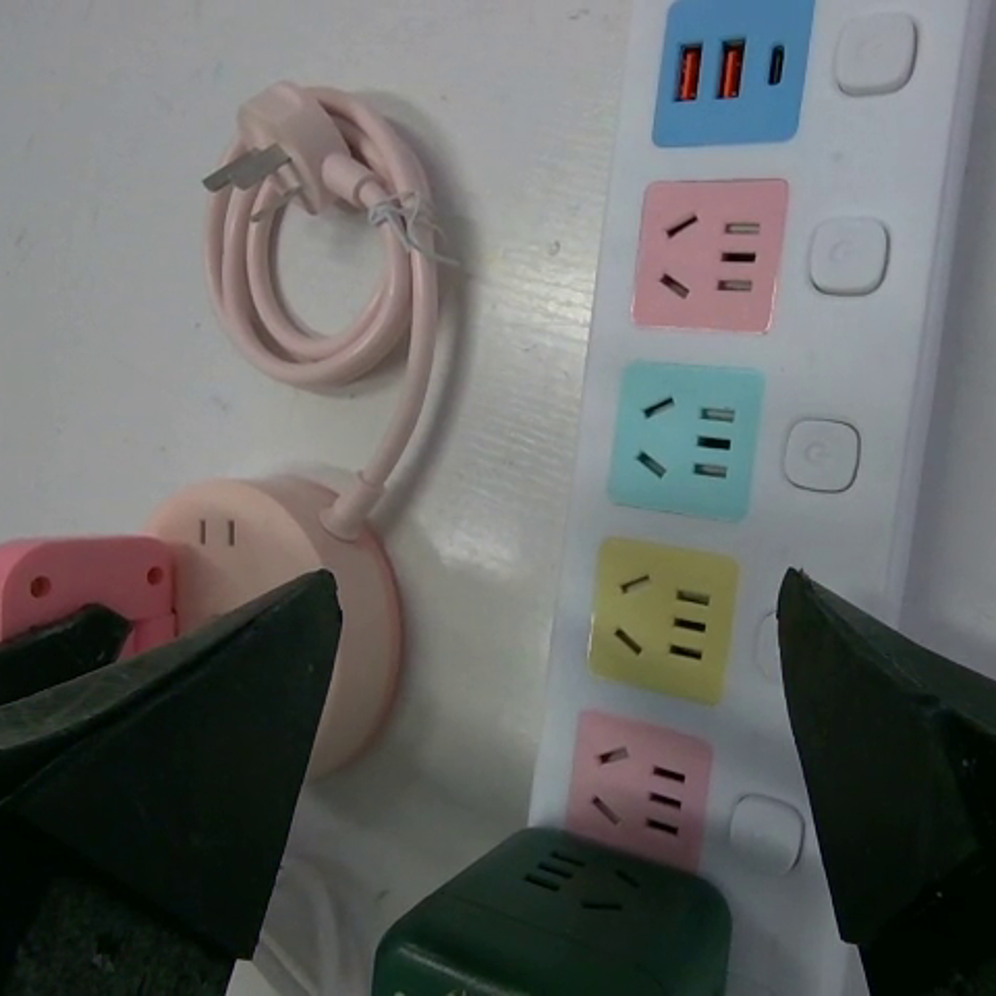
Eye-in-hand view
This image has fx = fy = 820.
Aligning the TCP with the power strip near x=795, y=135 requires a shift to the right.
Looking down the gripper's axis, the fingertips are behind the power strip by 9.0 cm.
The distance between the lens and the dark green cube adapter is 15.9 cm.
